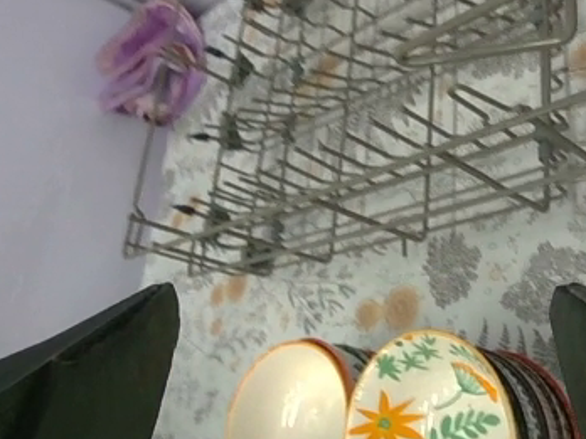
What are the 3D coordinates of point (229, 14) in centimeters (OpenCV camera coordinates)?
(-9.4, -31.1, 100.2)

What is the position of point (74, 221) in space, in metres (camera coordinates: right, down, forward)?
(-0.311, 0.002, 0.987)

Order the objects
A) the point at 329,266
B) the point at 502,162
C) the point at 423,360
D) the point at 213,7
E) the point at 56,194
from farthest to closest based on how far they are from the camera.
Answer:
the point at 213,7 → the point at 56,194 → the point at 329,266 → the point at 502,162 → the point at 423,360

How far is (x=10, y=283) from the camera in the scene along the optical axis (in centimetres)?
92.2

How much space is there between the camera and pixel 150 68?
3.271 ft

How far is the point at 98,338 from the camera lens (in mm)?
107

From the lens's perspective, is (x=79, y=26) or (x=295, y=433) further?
(x=79, y=26)

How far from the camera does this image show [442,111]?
1.923ft

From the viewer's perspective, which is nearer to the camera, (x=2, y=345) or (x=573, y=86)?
(x=573, y=86)

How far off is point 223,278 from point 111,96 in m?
0.37

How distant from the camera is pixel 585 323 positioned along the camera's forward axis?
0.12m

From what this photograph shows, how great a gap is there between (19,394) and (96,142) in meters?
0.99

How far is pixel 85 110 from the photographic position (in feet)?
3.36

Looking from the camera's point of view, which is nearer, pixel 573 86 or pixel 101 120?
pixel 573 86

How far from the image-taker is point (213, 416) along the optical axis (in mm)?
741

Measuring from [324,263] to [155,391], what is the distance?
53.3cm

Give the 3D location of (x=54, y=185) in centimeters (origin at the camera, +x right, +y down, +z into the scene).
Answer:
(-33.6, -4.9, 97.8)

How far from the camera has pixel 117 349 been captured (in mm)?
111

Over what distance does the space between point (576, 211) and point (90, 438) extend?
0.42 m

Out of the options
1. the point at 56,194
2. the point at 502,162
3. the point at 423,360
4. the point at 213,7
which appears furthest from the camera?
the point at 213,7

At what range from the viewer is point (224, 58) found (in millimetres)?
942

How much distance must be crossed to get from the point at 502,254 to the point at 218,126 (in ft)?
1.71

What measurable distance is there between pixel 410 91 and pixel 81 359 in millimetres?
564
